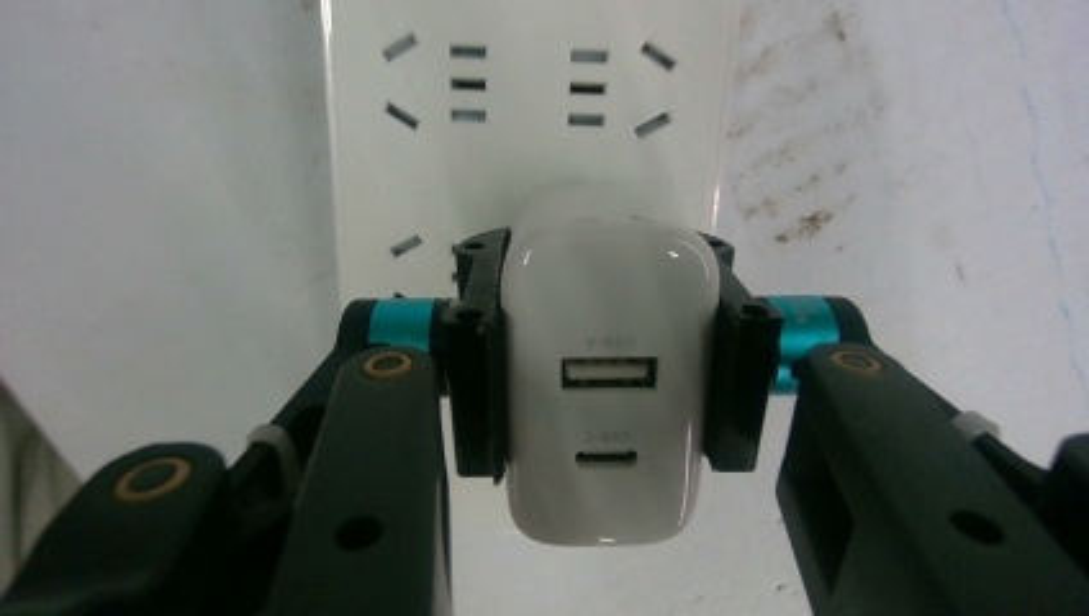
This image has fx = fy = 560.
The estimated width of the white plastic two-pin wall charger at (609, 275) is 3 cm.
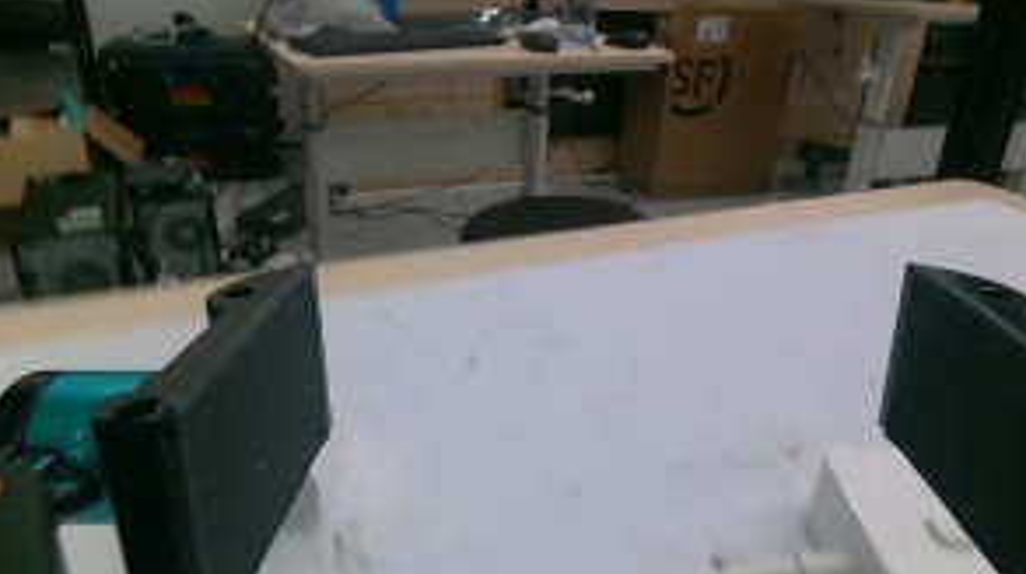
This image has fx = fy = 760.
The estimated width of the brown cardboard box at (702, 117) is 59 cm.
